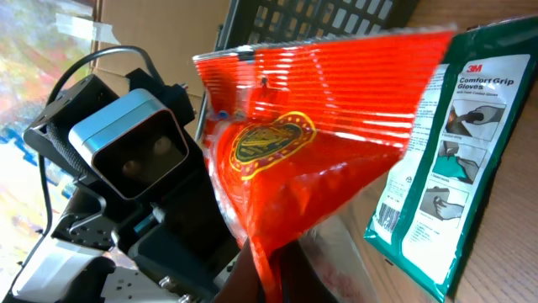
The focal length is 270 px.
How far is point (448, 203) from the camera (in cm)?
28.7
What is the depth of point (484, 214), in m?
0.268
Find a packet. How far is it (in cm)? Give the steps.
Position in the image: (473, 97)
Edge pixels: (403, 269), (502, 22)
Apparent span = sqrt((502 - 403)^2 + (269 - 22)^2) = 266 px
Actual span: about 29.5 cm
Depth = focal length * actual span / apparent span = 270 * 29.5 / 266 = 29.9 cm
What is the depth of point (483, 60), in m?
0.289
